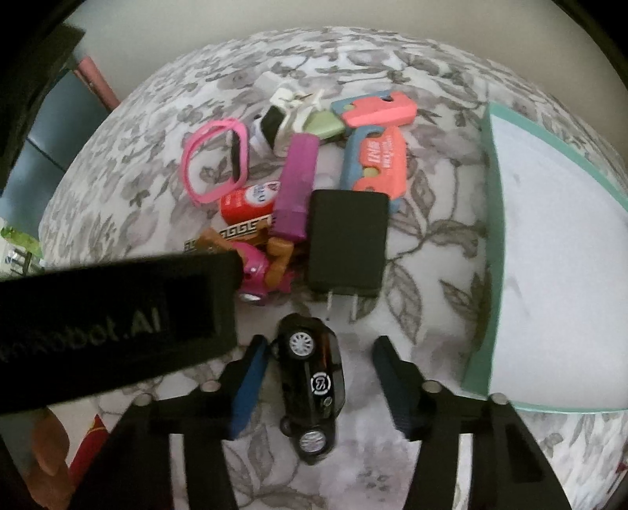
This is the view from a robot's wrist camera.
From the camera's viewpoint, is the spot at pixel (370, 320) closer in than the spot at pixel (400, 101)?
yes

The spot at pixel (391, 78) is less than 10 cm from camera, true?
no

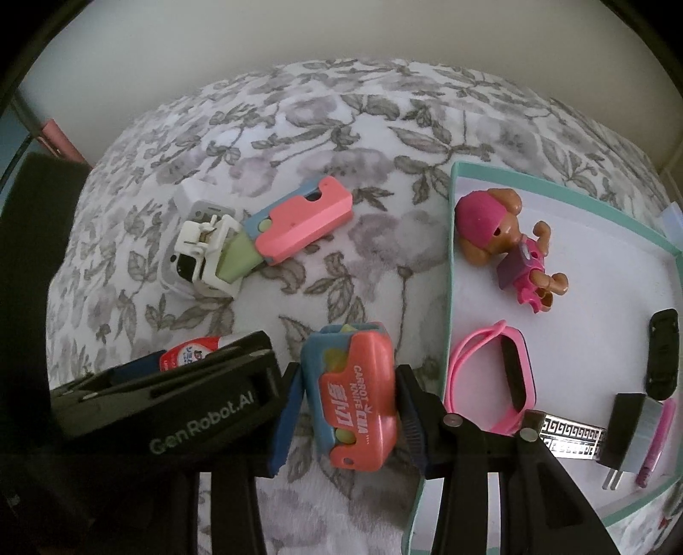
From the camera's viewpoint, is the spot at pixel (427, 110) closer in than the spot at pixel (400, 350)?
no

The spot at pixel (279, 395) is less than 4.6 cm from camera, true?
no

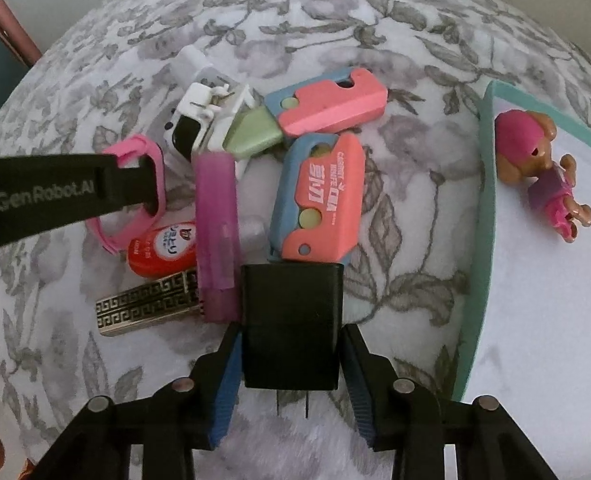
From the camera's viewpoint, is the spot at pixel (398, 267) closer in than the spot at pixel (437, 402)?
no

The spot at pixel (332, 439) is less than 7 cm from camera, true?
no

